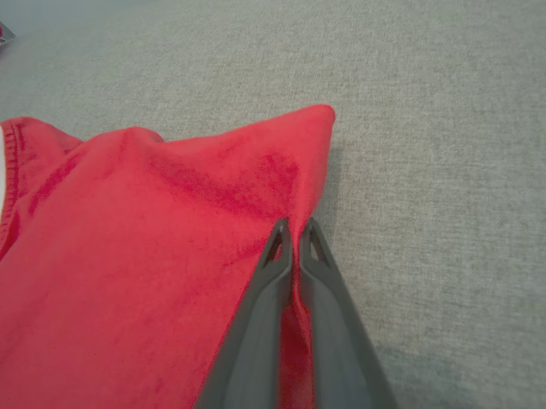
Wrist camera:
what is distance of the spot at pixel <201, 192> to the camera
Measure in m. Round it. It's 0.14 meters away.
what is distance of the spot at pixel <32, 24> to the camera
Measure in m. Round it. It's 0.78 meters away.
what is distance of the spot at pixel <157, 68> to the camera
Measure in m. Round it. It's 0.23 meters away.
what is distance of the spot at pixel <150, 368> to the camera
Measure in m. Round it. It's 0.11 meters away.
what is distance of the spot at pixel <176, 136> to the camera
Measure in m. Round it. It's 0.18 meters away.
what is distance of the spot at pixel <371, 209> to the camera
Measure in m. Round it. It's 0.13 meters away.
